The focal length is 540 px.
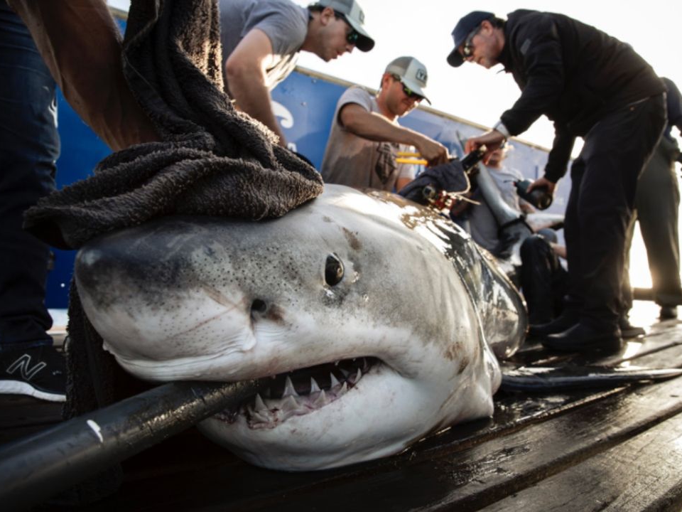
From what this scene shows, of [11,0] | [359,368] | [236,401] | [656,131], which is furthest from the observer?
[656,131]

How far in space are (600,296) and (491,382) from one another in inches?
66.6

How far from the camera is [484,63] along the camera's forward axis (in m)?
3.48

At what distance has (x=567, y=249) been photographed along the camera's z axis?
9.92ft

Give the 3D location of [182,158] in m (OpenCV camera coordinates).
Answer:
(-0.23, -0.14, 0.77)

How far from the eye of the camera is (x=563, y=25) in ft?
9.85

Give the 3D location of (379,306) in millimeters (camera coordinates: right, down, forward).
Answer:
(60, 80, 850)

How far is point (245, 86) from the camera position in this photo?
7.08 feet

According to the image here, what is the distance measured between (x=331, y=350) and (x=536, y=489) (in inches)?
17.6

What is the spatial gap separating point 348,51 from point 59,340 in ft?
7.21

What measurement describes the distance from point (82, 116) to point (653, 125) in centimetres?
286

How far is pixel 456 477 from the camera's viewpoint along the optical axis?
3.08 feet

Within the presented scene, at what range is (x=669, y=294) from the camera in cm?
422

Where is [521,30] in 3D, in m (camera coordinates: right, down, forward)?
(1.03, -1.29, 3.08)

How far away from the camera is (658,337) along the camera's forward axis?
9.82 feet

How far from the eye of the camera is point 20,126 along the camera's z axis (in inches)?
61.7

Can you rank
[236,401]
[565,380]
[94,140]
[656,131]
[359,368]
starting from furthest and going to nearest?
1. [94,140]
2. [656,131]
3. [565,380]
4. [359,368]
5. [236,401]

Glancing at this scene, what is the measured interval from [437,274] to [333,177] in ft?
7.93

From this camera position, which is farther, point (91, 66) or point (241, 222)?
point (91, 66)

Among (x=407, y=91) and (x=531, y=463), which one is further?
(x=407, y=91)

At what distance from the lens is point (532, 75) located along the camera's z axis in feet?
9.57

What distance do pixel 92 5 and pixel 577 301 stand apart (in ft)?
8.50

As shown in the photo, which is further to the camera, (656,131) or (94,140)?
(94,140)
